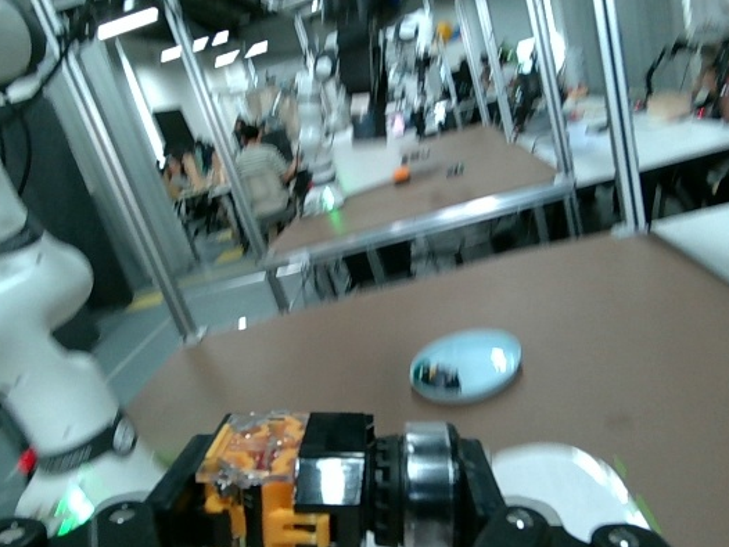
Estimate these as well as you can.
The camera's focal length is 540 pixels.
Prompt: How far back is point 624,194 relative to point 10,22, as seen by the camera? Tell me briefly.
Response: Just about 72.1 cm.

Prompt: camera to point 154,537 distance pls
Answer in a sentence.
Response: The camera is 10.5 cm from point 154,537.

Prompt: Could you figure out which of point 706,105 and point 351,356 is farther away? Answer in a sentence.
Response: Point 706,105 is further away.

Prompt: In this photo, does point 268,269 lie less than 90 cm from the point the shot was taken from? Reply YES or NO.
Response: NO.

